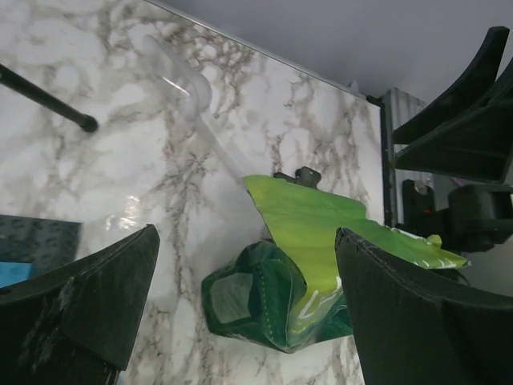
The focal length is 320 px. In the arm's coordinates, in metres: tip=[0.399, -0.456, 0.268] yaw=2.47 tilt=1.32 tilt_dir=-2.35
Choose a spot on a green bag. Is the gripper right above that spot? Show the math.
Green bag: pixel (276, 298)
Spot straight below the gripper: (172, 295)
Offset right in the picture ~ 0.068 m
Offset up in the picture ~ -0.015 m
Picture right, in the arm's axes = (cos(yaw), sin(yaw)) = (cos(2.47), sin(2.47)) = (-0.783, 0.622)
Picture up, in the arm's axes = (-sin(yaw), cos(yaw)) = (-0.622, -0.783)
Move = offset right * picture right + offset up * picture up = 0.068 * (-0.783, 0.622) + (-0.015) * (-0.622, -0.783) = (-0.044, 0.054) m
Goal = tip + move = (0.399, -0.456) + (-0.044, 0.054) = (0.355, -0.402) m
Length of the move = sqrt((-0.044)**2 + 0.054**2) = 0.070 m
Lined up (within 0.02 m)? 0.070 >= 0.02, so no
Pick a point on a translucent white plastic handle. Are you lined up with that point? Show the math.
Translucent white plastic handle: pixel (180, 83)
Spot straight below the gripper: (172, 295)
Offset right in the picture ~ -0.022 m, after correcting for the viewing angle (in raw pixels, the point is right of the landing spot)
Offset up in the picture ~ 0.288 m
Picture right, in the arm's axes = (cos(yaw), sin(yaw)) = (cos(2.47), sin(2.47)) = (-0.783, 0.622)
Picture up, in the arm's axes = (-sin(yaw), cos(yaw)) = (-0.622, -0.783)
Move = offset right * picture right + offset up * picture up = -0.022 * (-0.783, 0.622) + 0.288 * (-0.622, -0.783) = (-0.162, -0.239) m
Goal = tip + move = (0.399, -0.456) + (-0.162, -0.239) = (0.237, -0.695) m
Length of the move = sqrt((-0.162)**2 + (-0.239)**2) = 0.289 m
Lined up (within 0.02 m)? 0.289 >= 0.02, so no
